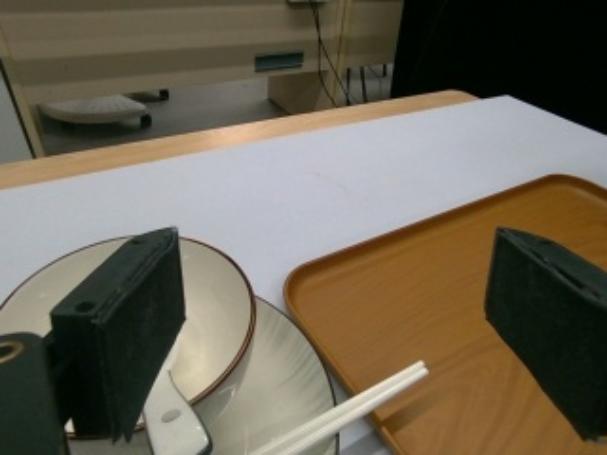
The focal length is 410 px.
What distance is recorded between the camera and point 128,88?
1300 millimetres

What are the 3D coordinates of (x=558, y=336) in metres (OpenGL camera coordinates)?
(0.047, -0.020, -0.077)

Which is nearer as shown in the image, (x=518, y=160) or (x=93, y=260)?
(x=93, y=260)

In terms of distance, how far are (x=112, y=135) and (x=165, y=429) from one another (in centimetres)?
178.0

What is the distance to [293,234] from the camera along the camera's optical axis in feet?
1.16

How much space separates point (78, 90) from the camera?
1.23m

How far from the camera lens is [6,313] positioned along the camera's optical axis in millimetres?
178

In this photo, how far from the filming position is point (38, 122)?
1.32 meters

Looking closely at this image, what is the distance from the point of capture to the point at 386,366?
0.828 feet

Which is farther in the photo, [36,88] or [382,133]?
[36,88]

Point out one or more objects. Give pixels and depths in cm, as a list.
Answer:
- chopsticks (346, 414): 19.5 cm

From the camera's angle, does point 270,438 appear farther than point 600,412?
Yes

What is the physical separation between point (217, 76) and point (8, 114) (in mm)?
649

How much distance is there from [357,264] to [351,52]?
1.52 metres

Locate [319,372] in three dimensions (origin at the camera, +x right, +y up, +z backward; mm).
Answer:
(8, -76, -216)

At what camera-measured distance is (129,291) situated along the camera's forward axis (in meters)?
0.07

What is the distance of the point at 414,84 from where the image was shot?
4.650 feet

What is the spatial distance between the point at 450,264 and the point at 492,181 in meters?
0.17
